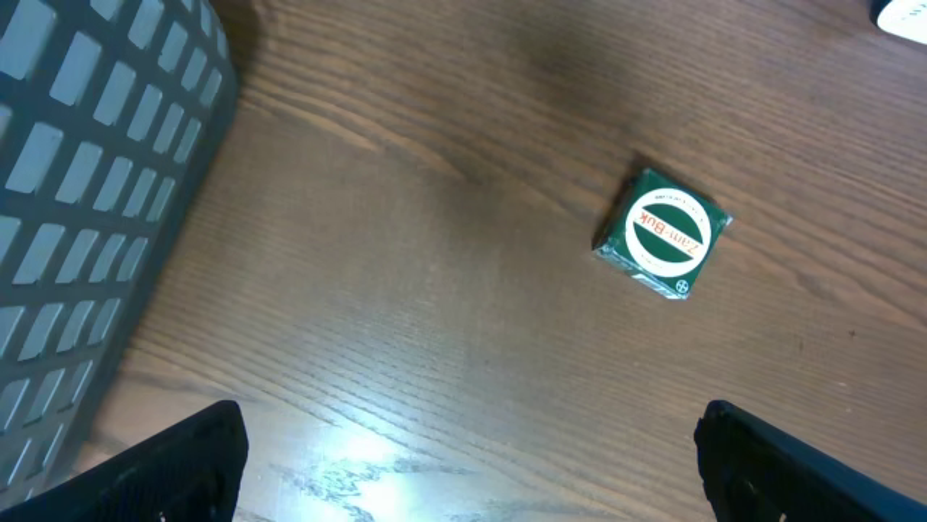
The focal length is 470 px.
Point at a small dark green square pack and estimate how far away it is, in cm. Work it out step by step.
Position in the image: (668, 225)
Endpoints: (637, 279), (687, 190)
Span in the image = √((687 - 637)² + (279 - 190)²) = 102 px
Real span ≈ 6.5 cm
Distance from the camera = focal length · real span / span in the image = 470 · 6.5 / 102 = 30.0 cm
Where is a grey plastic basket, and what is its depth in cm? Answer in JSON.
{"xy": [120, 86], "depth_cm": 19.8}
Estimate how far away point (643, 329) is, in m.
0.319
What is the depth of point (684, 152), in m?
0.330
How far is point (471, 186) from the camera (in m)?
0.323
